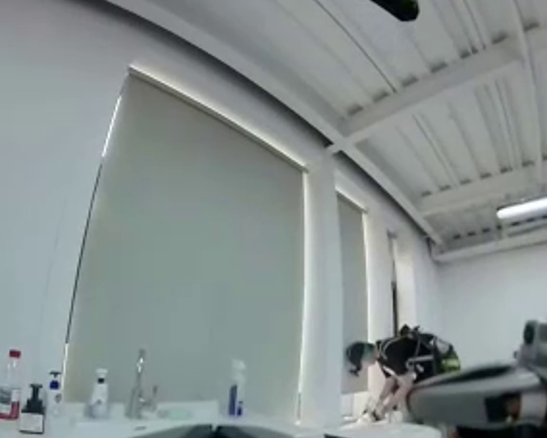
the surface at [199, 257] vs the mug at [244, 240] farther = not in view
the surface at [332, 213] distance to camera = 2.37 m
distance from camera to the counter bottles at [16, 388] = 0.49 m
